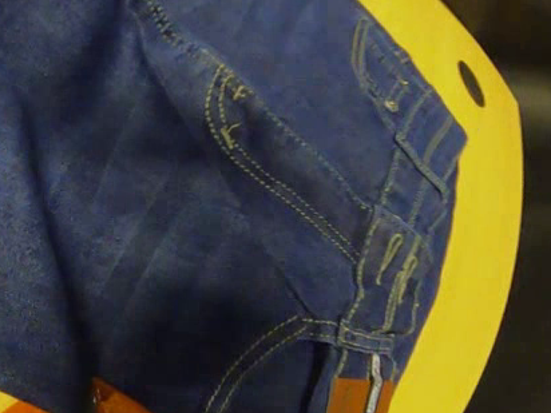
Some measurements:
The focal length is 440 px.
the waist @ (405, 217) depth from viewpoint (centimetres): 25.5
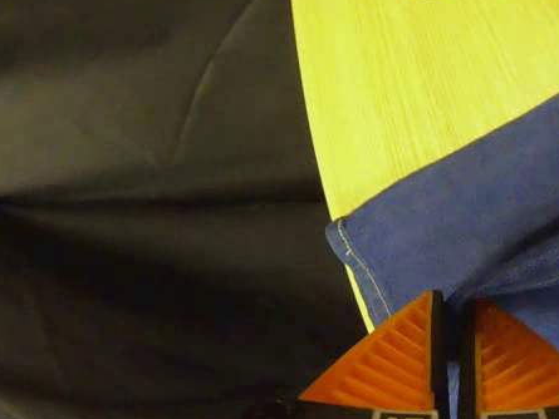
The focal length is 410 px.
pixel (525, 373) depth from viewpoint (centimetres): 8.2
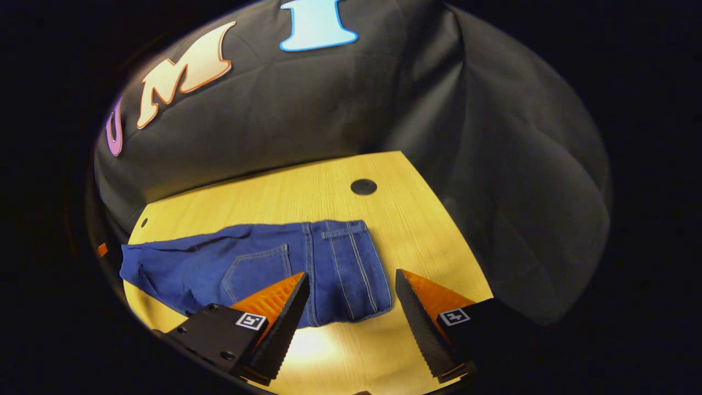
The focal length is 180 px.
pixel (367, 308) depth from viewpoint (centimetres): 18.0
